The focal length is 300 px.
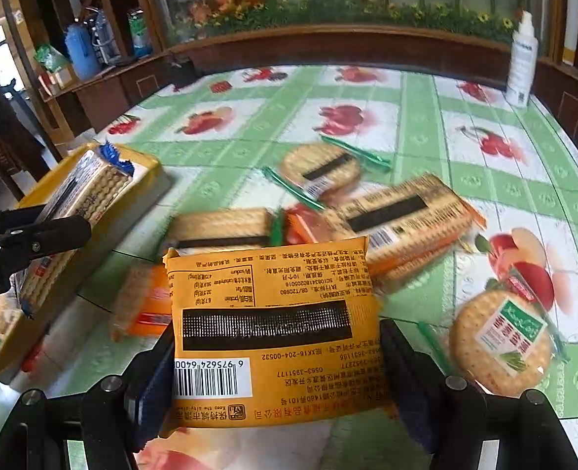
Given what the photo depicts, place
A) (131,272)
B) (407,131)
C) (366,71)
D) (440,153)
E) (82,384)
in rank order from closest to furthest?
(82,384) → (131,272) → (440,153) → (407,131) → (366,71)

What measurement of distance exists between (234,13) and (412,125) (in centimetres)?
113.9

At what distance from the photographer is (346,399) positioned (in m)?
0.089

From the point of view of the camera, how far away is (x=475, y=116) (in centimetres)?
35.2

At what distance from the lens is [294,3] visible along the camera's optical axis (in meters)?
0.986

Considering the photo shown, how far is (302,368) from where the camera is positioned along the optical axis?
3.67 inches

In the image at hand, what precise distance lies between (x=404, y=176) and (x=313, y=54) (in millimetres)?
1040

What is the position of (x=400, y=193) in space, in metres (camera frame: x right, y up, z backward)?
(0.079, 0.030, -0.204)

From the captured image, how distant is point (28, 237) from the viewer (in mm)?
114

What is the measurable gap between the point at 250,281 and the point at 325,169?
0.182 meters

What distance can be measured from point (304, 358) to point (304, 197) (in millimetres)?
171

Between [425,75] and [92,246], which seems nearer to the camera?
[92,246]

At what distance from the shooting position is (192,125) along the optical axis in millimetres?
423

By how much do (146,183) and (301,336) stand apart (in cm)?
24.8

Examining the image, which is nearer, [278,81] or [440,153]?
[440,153]

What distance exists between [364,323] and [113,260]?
0.244m

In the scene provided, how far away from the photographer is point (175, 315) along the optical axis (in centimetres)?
9.9

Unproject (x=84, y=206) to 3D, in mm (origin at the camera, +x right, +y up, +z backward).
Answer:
(-124, 18, -154)

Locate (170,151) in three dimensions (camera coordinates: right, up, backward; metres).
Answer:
(-0.158, 0.112, -0.375)

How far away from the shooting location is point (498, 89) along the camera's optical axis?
1.388 feet

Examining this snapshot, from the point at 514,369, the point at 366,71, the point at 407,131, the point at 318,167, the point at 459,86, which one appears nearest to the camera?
the point at 514,369

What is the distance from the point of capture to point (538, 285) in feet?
0.575

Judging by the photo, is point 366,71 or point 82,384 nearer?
point 82,384
